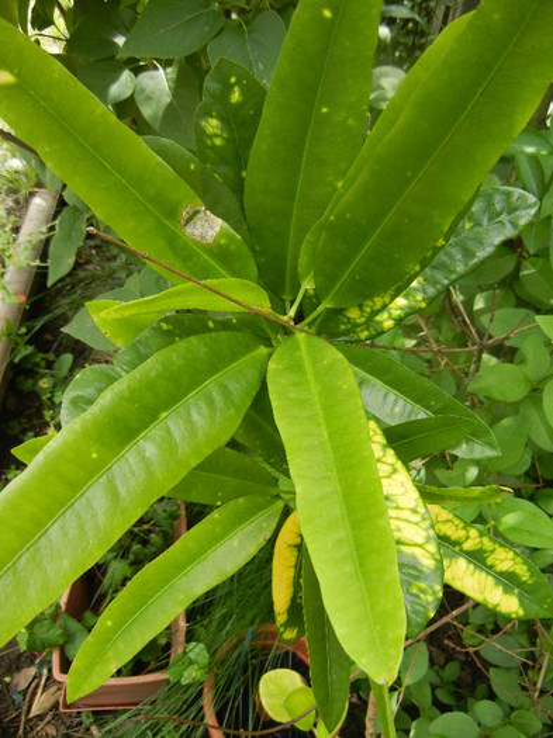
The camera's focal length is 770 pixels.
Input: Give me the depth of the thin branch located at <199, 281>.
Output: 38.1 centimeters
Input: Is the terracotta pot located at <117, 683> less than 40 centimeters from the camera? Return a boolean.
Output: False
Input: Measure the straight-line distance from the large elongated leaf located at <341, 499> to the thin branch located at <199, 281>.
Output: 12.8 centimeters
Input: In terms of depth, which comes first from the camera: the spot at <121, 170> or the spot at <526, 527>?
Output: The spot at <121, 170>
Input: Estimate the camera's range to the large elongated leaf located at <341, 499>.
Output: 36.7 centimeters
Input: Which has more distance from the camera: the spot at <197, 478> or the spot at <235, 363>?
Output: The spot at <197, 478>
Input: need distance the spot at <121, 170> to the terracotta pot located at <117, 683>
Output: 71.2 centimeters
